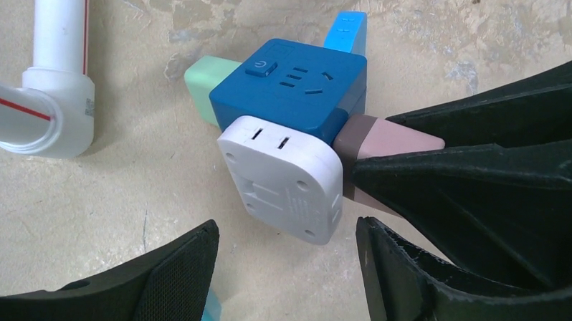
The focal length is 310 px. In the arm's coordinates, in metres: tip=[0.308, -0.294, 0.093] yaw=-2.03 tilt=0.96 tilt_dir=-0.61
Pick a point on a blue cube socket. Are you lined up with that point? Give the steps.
Blue cube socket: pixel (296, 87)
Where the gripper would land if lowered straight down: (292, 222)
Gap right in the image ≈ -0.001 m
Gap up in the image ≈ 0.061 m
Image right, in the arm's axes = (cos(yaw), sin(yaw)) = (cos(-2.03), sin(-2.03)) = (-0.443, -0.896)
Image up, in the arm's axes = (-sin(yaw), cos(yaw)) = (0.896, -0.443)
Move = gap right × image right + gap up × image up = -0.001 × (-0.443, -0.896) + 0.061 × (0.896, -0.443) = (0.055, -0.026) m
New position = tip + move = (0.308, -0.294) + (0.055, -0.026) = (0.363, -0.320) m
Length of the move = √(0.055² + (-0.026)²) = 0.061 m
Lined up (within 0.02 m)? 0.061 ≥ 0.02, so no
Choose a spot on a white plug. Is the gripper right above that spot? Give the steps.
White plug: pixel (284, 163)
Where the gripper would land if lowered straight down: (292, 222)
Gap right in the image ≈ -0.008 m
Gap up in the image ≈ 0.024 m
Image right, in the arm's axes = (cos(yaw), sin(yaw)) = (cos(-2.03), sin(-2.03)) = (-0.443, -0.896)
Image up, in the arm's axes = (-sin(yaw), cos(yaw)) = (0.896, -0.443)
Move = gap right × image right + gap up × image up = -0.008 × (-0.443, -0.896) + 0.024 × (0.896, -0.443) = (0.025, -0.003) m
New position = tip + move = (0.308, -0.294) + (0.025, -0.003) = (0.333, -0.297) m
Length of the move = √(0.025² + (-0.003)²) = 0.025 m
Lined up (within 0.02 m)? 0.025 ≥ 0.02, so no
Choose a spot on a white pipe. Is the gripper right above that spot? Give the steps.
White pipe: pixel (57, 83)
Where the gripper would land if lowered straight down: (292, 222)
Gap right in the image ≈ -0.125 m
Gap up in the image ≈ 0.075 m
Image right, in the arm's axes = (cos(yaw), sin(yaw)) = (cos(-2.03), sin(-2.03)) = (-0.443, -0.896)
Image up, in the arm's axes = (-sin(yaw), cos(yaw)) = (0.896, -0.443)
Move = gap right × image right + gap up × image up = -0.125 × (-0.443, -0.896) + 0.075 × (0.896, -0.443) = (0.123, 0.079) m
New position = tip + move = (0.308, -0.294) + (0.123, 0.079) = (0.431, -0.215) m
Length of the move = √(0.123² + 0.079²) = 0.146 m
Lined up (within 0.02 m)? 0.146 ≥ 0.02, so no
